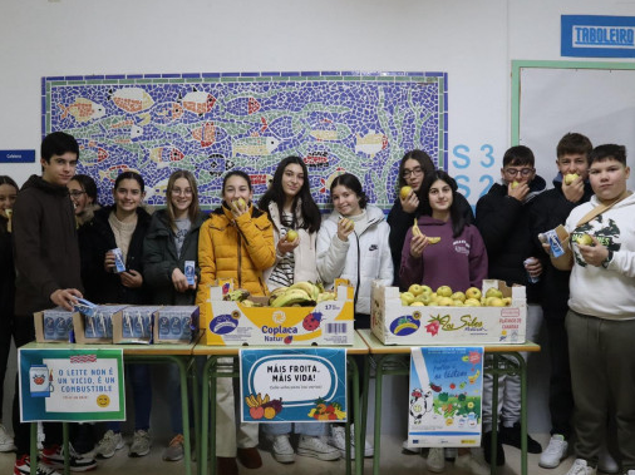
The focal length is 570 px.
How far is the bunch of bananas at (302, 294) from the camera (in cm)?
255.1
